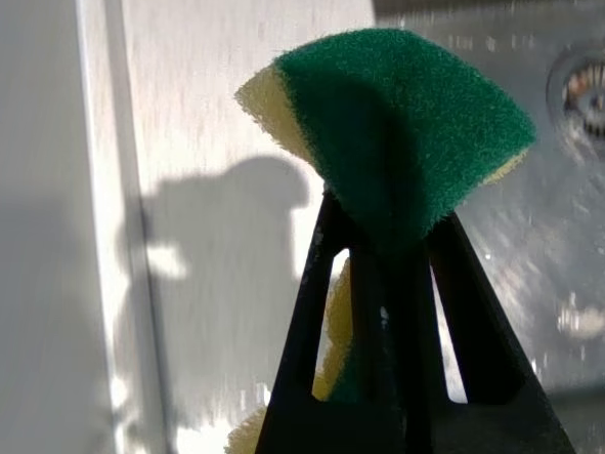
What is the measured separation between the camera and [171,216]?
1.205ft

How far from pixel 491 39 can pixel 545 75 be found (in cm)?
6.1

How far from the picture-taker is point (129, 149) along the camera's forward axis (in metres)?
0.368

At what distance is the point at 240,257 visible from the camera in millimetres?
364

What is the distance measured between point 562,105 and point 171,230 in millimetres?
426

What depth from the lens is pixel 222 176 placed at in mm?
371

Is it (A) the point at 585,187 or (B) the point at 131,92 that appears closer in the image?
(B) the point at 131,92

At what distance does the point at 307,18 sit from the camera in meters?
0.382

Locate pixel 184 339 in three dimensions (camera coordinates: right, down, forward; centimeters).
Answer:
(-6.2, 5.9, 35.3)

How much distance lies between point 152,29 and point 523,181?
37.4 cm

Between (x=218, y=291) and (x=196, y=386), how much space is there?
5.1 cm

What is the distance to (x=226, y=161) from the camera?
0.372 m

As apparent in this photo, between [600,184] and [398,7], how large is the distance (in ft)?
0.812

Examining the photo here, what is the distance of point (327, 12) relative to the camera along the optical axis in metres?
0.384

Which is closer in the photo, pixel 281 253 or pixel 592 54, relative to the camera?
pixel 281 253

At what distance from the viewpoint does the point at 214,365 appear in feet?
1.150

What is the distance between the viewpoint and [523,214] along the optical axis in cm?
60.1

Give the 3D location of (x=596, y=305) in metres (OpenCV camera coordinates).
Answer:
(0.262, 0.071, 0.587)

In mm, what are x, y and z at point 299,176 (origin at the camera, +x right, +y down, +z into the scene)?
(-2, -28, 375)

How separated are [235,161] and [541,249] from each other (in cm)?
34.1
